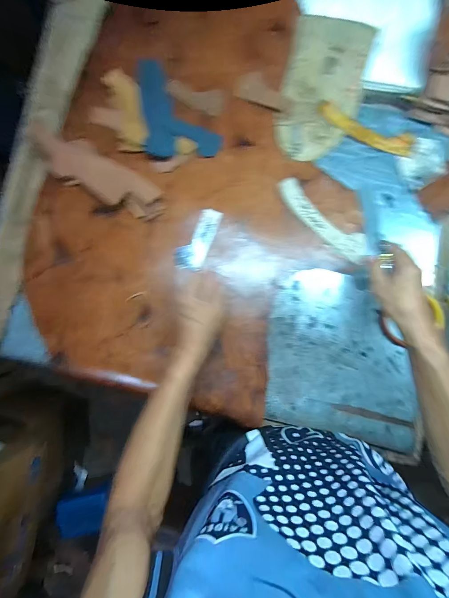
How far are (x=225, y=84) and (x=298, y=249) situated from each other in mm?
355

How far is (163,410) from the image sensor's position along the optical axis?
388 mm

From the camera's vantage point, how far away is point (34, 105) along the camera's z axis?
55.4 centimetres

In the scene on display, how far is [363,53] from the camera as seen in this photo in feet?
1.696

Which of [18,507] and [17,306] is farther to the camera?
[18,507]

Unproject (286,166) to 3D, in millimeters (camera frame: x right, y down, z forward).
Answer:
(120, -256, 535)

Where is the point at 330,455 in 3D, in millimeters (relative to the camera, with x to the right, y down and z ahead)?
(142, 211, 371)

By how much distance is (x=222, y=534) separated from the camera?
24.3 cm

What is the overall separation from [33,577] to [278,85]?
1917 millimetres

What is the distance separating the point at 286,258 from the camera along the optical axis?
0.522 metres

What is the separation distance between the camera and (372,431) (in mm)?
468

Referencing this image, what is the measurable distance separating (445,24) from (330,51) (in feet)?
0.606

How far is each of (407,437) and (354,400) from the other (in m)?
0.106

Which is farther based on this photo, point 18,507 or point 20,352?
point 18,507

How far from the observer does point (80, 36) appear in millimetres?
550

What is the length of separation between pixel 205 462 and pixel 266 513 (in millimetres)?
330

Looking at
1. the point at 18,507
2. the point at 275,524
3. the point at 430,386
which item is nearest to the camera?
the point at 275,524

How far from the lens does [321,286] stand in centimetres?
51.1

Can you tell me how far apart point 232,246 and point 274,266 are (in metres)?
0.088

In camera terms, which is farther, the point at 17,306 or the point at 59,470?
the point at 59,470

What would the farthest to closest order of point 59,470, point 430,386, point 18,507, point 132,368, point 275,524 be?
point 59,470 > point 18,507 > point 132,368 > point 430,386 > point 275,524

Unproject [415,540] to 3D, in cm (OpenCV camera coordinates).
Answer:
(16.9, 21.4, 24.4)

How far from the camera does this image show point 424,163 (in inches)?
20.41
